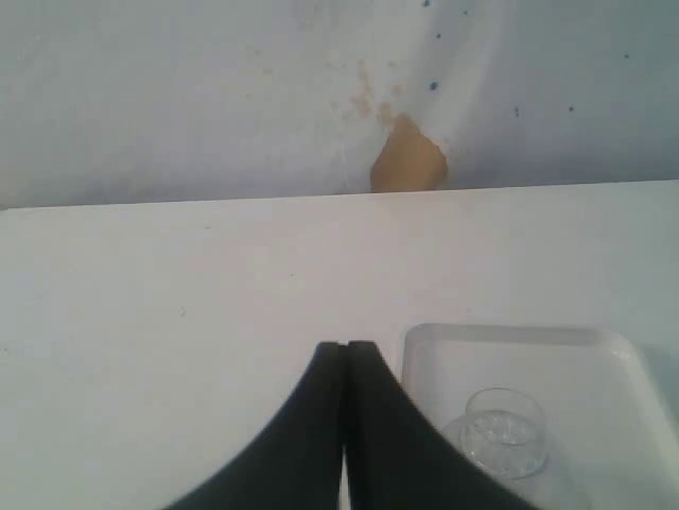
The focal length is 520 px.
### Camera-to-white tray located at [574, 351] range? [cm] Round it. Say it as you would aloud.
forty-one centimetres

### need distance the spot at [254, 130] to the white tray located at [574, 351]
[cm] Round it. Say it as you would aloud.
forty-nine centimetres

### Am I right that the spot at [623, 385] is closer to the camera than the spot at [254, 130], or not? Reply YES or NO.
YES

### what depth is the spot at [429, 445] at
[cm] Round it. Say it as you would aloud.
seven centimetres

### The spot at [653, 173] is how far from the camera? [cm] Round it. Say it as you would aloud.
seventy-two centimetres

